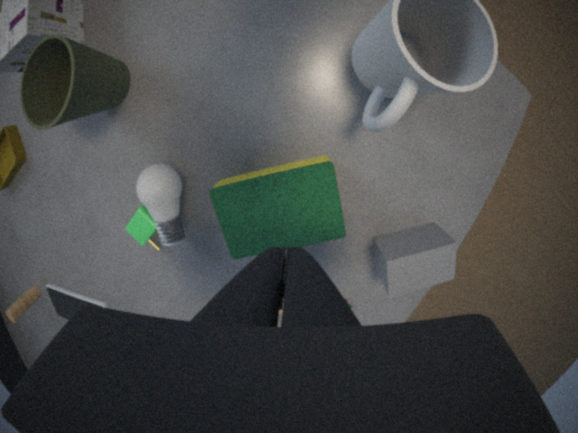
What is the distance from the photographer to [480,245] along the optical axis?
107.1 centimetres

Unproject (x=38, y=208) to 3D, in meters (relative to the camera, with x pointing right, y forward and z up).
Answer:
(-0.348, 0.258, 0.011)

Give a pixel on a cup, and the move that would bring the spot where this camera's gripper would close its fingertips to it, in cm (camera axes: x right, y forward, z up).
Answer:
(52, 81), offset (-20.8, 0.6, 14.1)

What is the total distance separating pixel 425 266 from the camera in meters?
0.22

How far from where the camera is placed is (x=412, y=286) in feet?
0.74

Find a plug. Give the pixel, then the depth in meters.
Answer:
(143, 227), 0.244 meters

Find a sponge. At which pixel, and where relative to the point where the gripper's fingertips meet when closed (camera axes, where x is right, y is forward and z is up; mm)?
(279, 207), offset (-6, 70, 30)

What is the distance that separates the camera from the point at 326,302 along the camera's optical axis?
0.09 m

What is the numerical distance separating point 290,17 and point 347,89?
0.08 m

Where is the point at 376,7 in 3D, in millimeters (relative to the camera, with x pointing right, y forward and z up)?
(76, 179, 185)

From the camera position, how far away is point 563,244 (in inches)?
41.89

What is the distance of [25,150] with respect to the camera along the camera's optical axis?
228mm

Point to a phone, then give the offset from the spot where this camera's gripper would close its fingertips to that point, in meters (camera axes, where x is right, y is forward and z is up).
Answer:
(69, 301), offset (-0.339, 0.161, -0.108)

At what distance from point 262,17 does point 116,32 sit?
0.492 ft

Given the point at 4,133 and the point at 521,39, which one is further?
the point at 521,39

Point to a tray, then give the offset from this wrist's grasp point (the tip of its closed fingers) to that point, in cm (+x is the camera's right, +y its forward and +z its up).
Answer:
(5, 157), offset (-41.0, 8.2, 10.8)

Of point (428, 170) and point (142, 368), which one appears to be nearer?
point (142, 368)

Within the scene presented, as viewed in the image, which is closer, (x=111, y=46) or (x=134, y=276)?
(x=111, y=46)

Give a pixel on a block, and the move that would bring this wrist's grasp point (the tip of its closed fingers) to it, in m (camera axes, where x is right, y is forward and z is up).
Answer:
(414, 258), offset (0.111, 0.069, -0.013)

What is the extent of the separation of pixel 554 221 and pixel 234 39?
5.872 ft

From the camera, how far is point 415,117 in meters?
0.22

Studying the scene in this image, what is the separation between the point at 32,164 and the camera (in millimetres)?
236

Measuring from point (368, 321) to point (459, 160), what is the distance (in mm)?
214
